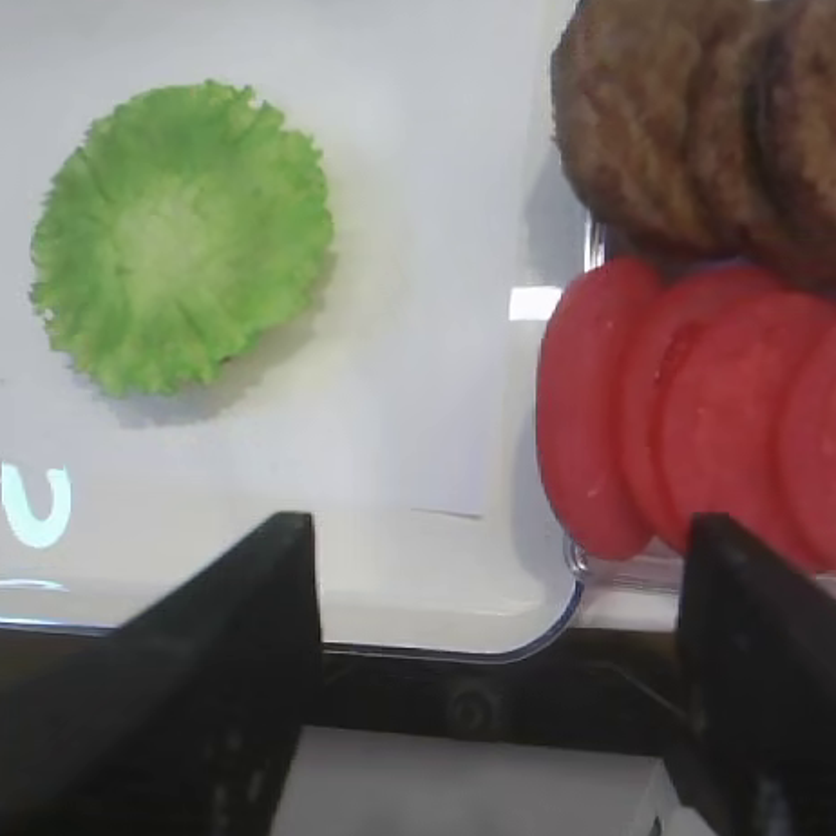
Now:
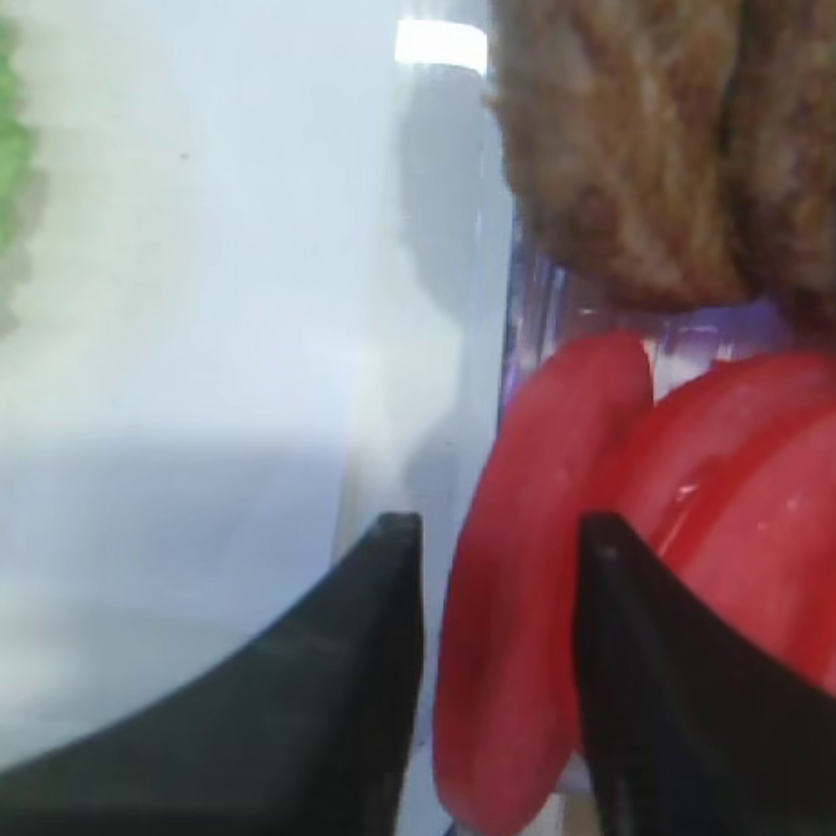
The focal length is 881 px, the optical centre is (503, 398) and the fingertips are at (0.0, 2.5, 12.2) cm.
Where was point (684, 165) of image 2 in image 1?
[660, 165]
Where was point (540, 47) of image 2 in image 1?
[572, 107]
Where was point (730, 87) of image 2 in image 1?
[685, 131]
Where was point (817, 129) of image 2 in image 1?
[726, 138]
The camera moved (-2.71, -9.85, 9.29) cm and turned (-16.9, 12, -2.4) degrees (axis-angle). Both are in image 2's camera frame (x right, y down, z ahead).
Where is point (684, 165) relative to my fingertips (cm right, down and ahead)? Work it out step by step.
Match in image 1: (660, 165)
Lens distortion: small
Without the rotation = (660, 165) rotated by (16.9, -12, 2.4) degrees = (497, -136)
Shift in y = -136 - 165 = -301 px
Pixels from centre = -136 - 398 = -534 px
Depth = (focal length * move down - pixels from centre * move ahead) / shift = (881 * (-9.85) - (-534) * 9.29) / (-301) = (-8677.85 - (-4960.86)) / (-301) = -3716.99 / (-301) = 12.3 cm
Right of the camera = (x - centre x) * depth / focal length = (684 - 503) * 12.3 / 881 = 2.5 cm
Down from the camera = (y - centre y) * depth / focal length = (165 - 398) * 12.3 / 881 = -3.3 cm
From the fingertips = (right, down, depth) - fingertips = (2.5, -3.3, 12.3) - (0.0, 2.5, 12.2) = (2.5, -5.8, 0.1) cm
Would the fingertips close on that exact spot? no
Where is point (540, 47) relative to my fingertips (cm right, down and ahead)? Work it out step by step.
Match in image 1: (572, 107)
Lens distortion: small
Without the rotation = (572, 107) rotated by (16.9, -12, 2.4) degrees = (402, -226)
Shift in y = -226 - 47 = -273 px
Pixels from centre = -226 - 398 = -624 px
Depth = (focal length * move down - pixels from centre * move ahead) / shift = (881 * (-9.85) - (-624) * 9.29) / (-273) = (-8677.85 - (-5796.96)) / (-273) = -2880.89 / (-273) = 10.6 cm
Right of the camera = (x - centre x) * depth / focal length = (540 - 503) * 10.6 / 881 = 0.4 cm
Down from the camera = (y - centre y) * depth / focal length = (47 - 398) * 10.6 / 881 = -4.2 cm
From the fingertips = (right, down, depth) - fingertips = (0.4, -4.2, 10.6) - (0.0, 2.5, 12.2) = (0.4, -6.7, -1.6) cm
Would the fingertips close on that exact spot? no
